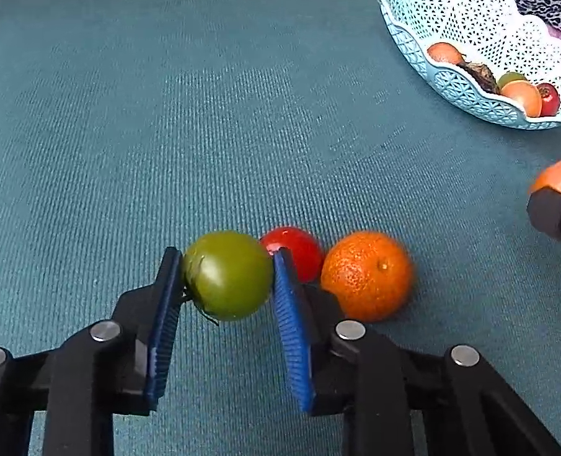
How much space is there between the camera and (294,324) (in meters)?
0.09

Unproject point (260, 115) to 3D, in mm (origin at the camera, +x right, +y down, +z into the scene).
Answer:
(-12, -70, 230)

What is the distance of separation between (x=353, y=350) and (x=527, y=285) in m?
0.18

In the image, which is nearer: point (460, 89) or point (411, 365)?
point (411, 365)

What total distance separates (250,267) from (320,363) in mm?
45

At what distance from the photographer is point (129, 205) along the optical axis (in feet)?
0.58

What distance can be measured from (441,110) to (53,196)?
0.27m

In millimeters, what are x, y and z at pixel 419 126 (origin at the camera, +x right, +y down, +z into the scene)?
(101, -69, 254)

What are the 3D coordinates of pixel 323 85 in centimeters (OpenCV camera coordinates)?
(3.3, -10.0, 25.8)

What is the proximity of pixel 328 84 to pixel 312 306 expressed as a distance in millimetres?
207

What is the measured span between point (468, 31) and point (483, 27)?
0.064ft

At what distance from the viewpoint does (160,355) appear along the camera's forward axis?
0.08 m

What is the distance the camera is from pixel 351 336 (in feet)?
0.27

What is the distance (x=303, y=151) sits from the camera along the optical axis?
219 millimetres

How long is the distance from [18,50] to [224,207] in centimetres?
22.0

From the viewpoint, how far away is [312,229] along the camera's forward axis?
0.626 feet

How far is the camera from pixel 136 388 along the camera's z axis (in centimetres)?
6.9

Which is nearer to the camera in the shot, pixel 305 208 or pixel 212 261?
pixel 212 261

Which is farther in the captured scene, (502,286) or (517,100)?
(517,100)

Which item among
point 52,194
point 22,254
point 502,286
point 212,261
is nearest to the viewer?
point 212,261

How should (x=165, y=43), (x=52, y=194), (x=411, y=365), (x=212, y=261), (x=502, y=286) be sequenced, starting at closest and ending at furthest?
(x=411, y=365) < (x=212, y=261) < (x=52, y=194) < (x=502, y=286) < (x=165, y=43)

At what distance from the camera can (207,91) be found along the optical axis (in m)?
0.23

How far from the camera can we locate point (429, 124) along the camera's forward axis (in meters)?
0.26
